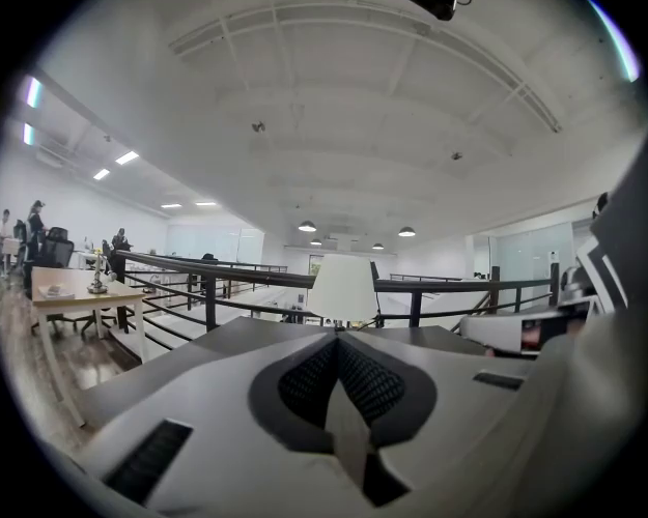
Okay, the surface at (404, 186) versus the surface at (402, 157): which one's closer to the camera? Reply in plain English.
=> The surface at (402, 157), by the look of it.
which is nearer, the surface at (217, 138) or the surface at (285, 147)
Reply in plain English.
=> The surface at (217, 138).
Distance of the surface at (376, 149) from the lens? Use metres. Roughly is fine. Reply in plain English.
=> That's 2.6 m.
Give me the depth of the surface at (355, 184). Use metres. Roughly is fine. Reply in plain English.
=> About 3.8 m.
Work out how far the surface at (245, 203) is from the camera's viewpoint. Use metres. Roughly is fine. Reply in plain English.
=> Estimated at 3.1 m.
